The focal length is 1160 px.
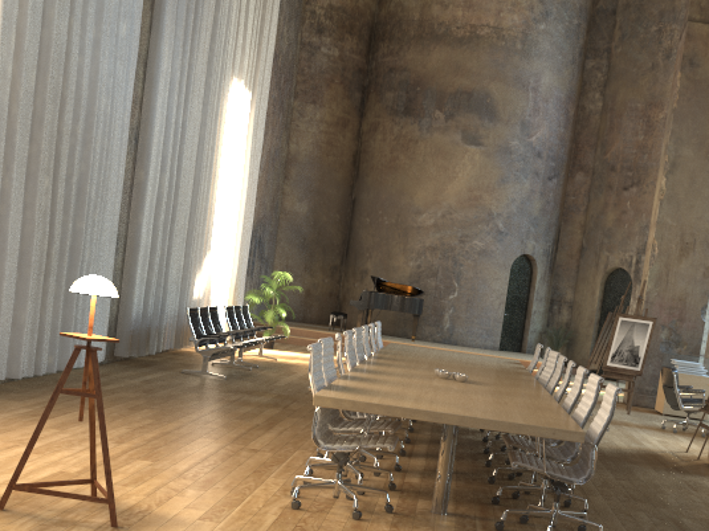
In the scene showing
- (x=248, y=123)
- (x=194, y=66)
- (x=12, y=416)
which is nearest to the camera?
(x=12, y=416)

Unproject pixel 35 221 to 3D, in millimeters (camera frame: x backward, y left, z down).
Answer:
(-11355, 2964, -381)

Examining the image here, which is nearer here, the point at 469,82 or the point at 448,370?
the point at 448,370

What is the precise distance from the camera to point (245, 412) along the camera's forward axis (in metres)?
11.7

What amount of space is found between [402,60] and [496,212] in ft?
13.3

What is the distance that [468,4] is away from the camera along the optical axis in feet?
86.7

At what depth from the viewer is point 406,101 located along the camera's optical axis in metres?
26.9

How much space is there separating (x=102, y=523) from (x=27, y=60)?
601 cm

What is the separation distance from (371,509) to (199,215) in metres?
11.2

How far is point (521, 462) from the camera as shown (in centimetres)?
706

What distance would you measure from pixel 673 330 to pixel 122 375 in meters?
9.92

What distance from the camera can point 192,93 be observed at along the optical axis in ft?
55.9

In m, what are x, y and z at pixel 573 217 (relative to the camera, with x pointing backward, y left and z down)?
(-28.00, -5.25, -1.15)

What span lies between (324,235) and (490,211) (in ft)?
13.1

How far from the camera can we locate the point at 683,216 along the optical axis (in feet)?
64.0

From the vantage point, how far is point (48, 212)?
11.8 meters

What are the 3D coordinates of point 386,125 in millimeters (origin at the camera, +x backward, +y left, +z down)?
(-27259, -752, -3168)

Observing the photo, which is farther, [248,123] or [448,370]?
[248,123]

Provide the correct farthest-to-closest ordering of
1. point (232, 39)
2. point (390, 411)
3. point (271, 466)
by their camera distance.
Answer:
point (232, 39), point (271, 466), point (390, 411)

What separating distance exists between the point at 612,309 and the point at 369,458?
59.7ft

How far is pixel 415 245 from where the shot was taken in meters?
26.5

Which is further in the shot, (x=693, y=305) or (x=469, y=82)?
(x=469, y=82)

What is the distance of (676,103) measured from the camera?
19.6 metres
